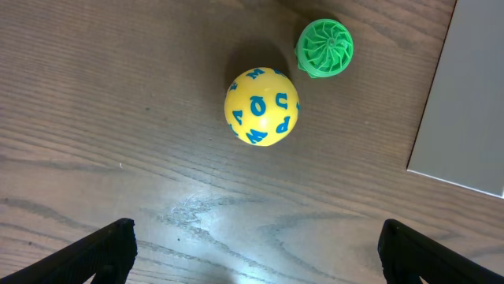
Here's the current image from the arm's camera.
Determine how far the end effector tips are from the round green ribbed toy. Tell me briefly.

Measured from the fingertips, the round green ribbed toy is 18.8 cm away.

